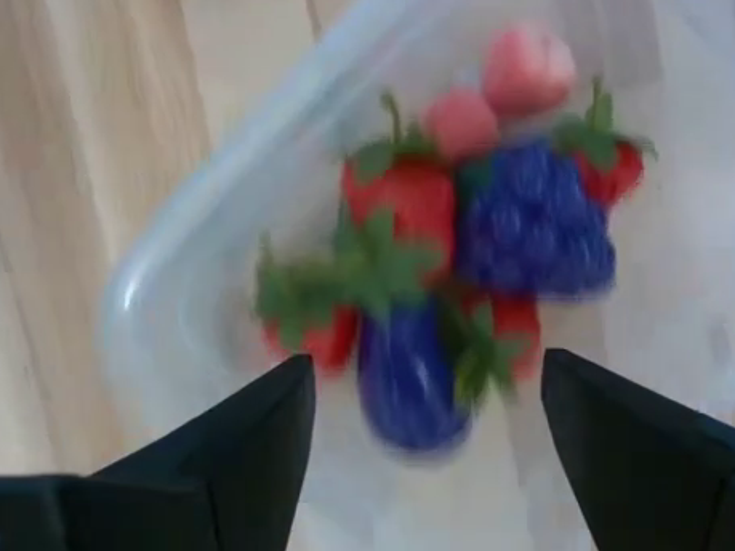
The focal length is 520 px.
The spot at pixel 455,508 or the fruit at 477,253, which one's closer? The fruit at 477,253
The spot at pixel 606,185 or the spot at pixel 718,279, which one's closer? The spot at pixel 606,185
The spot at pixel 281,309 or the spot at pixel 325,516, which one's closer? The spot at pixel 281,309
